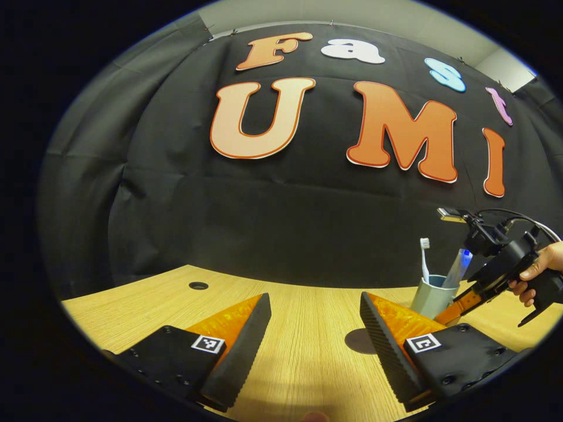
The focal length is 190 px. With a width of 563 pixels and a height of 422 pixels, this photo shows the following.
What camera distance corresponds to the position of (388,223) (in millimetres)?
462

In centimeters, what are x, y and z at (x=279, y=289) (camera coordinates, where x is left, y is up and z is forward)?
(1.4, -26.3, 51.0)

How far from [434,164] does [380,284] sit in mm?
462

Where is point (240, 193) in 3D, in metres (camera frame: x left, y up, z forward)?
(0.115, 0.056, 0.513)

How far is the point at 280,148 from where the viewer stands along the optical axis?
1.534 ft

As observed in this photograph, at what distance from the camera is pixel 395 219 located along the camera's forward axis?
17.98 inches

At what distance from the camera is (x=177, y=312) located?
32.0 centimetres

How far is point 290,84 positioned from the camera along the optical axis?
1.459 feet

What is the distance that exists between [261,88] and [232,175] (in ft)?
1.060

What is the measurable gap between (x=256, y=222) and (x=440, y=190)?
0.563 m

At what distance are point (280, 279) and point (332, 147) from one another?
18.11 inches

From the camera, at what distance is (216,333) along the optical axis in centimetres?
7.7

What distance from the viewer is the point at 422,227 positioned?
1.457 ft

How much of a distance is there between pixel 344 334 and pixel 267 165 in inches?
19.50

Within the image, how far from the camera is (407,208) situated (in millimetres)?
445

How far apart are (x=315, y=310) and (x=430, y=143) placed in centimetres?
62.4

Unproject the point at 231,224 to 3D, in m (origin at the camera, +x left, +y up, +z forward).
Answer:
(0.147, -0.042, 0.533)

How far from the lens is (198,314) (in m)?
0.334
